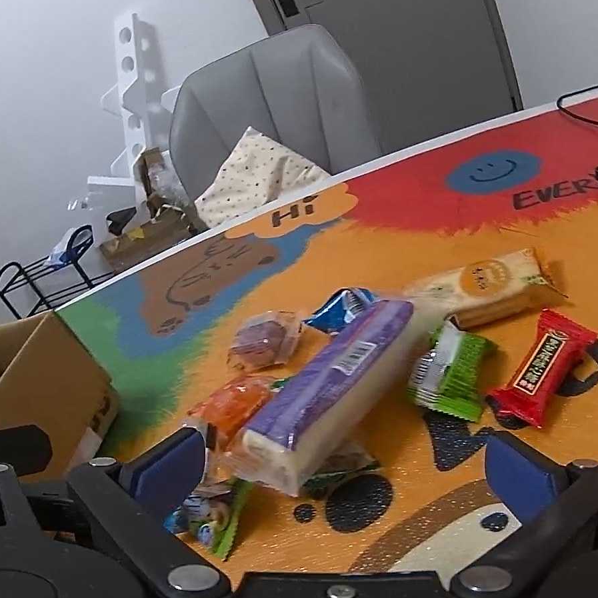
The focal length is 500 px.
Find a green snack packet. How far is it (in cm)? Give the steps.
Pixel: (443, 379)
Opposite edges: (440, 411), (465, 332)
Size in pixels = sqrt((465 - 440)^2 + (411 - 332)^2) = 83 px
Actual size ≈ 4.5 cm
Depth = focal length * actual size / size in pixels = 500 * 4.5 / 83 = 27.1 cm
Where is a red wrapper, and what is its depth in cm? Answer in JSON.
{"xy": [561, 343], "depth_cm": 24.6}
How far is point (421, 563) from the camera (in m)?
0.204
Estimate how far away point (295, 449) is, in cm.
22.4
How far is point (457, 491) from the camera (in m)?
0.226
